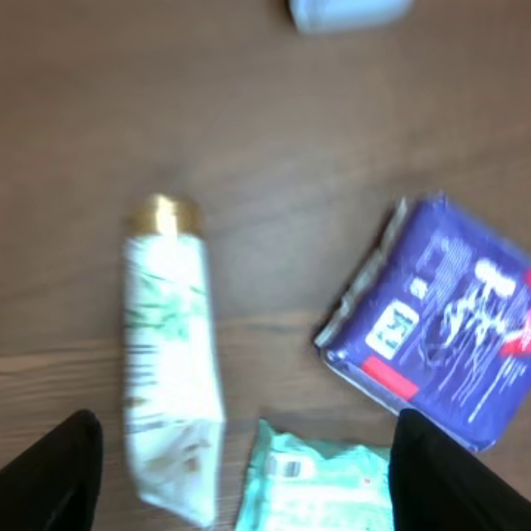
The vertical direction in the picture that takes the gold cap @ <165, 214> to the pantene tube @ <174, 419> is down.
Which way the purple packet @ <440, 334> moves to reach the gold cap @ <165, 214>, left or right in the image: left.
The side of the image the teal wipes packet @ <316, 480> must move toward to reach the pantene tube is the left.
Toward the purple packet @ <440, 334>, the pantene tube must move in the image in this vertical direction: up.
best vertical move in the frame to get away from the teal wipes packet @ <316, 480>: up
